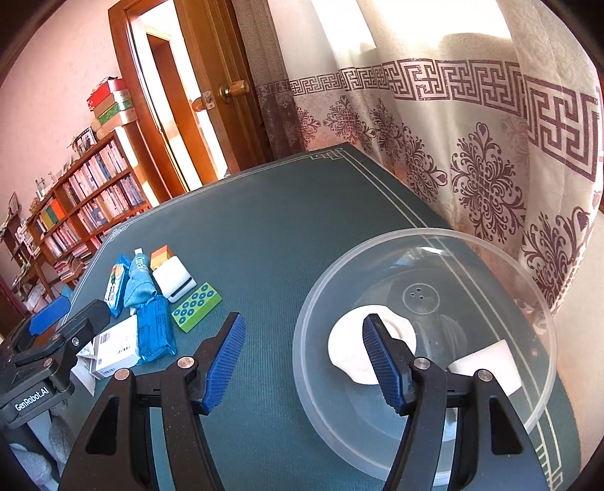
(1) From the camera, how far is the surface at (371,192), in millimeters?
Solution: 357 millimeters
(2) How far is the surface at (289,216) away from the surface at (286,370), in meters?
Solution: 0.236 meters
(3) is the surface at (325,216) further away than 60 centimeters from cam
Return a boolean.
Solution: False
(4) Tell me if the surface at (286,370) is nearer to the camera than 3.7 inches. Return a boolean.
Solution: False
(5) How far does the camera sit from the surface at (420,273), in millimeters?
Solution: 218 millimeters
